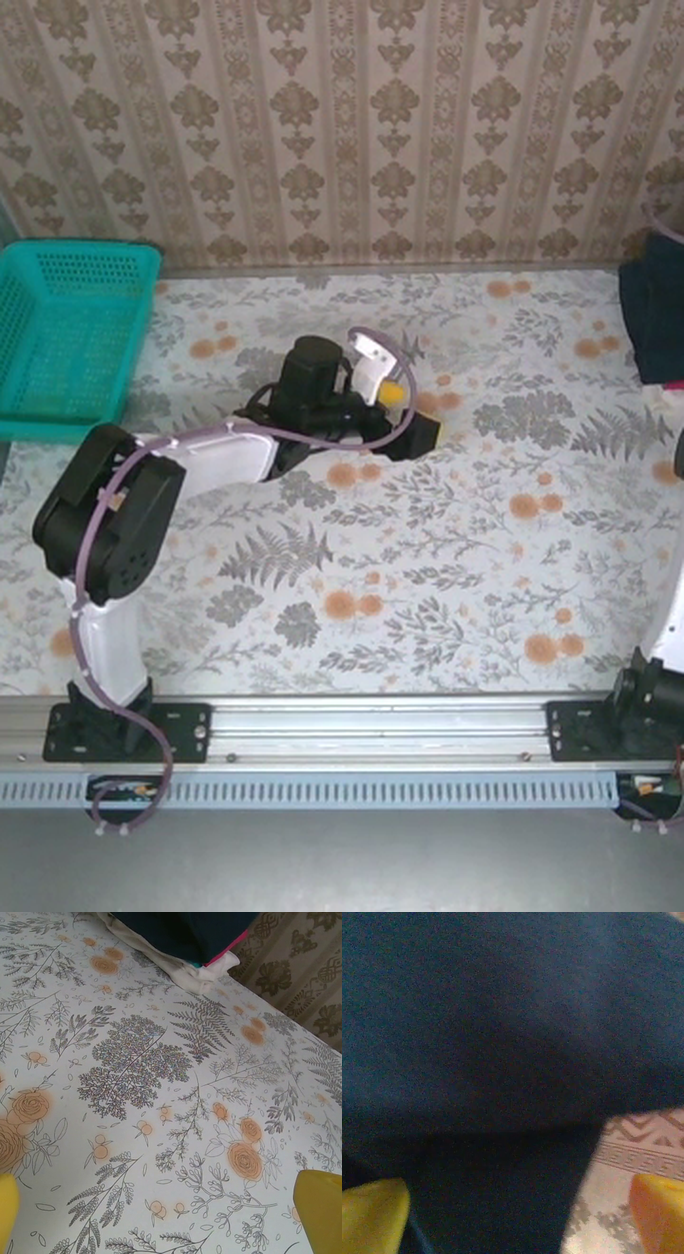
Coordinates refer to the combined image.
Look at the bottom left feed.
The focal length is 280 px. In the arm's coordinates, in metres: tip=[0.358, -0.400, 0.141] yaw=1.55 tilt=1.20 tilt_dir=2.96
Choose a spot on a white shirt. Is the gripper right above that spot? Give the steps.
White shirt: at (205, 975)
Spot straight below the gripper: (90, 1250)
Offset right in the picture ≈ 0.119 m
Offset up in the picture ≈ 0.360 m
Picture right, in the arm's axes = (cos(yaw), sin(yaw)) = (cos(1.55), sin(1.55)) = (0.021, 1.000)
Picture up, in the arm's axes = (-sin(yaw), cos(yaw)) = (-1.000, 0.021)
Move = offset right × picture right + offset up × picture up = 0.119 × (0.021, 1.000) + 0.360 × (-1.000, 0.021) = (-0.358, 0.127) m
Goal = tip + move = (0.358, -0.400) + (-0.358, 0.127) = (0.000, -0.273) m
Distance to move = √((-0.358)² + 0.127²) = 0.380 m
Lined up (within 0.02 m)? 0.380 ≥ 0.02, so no
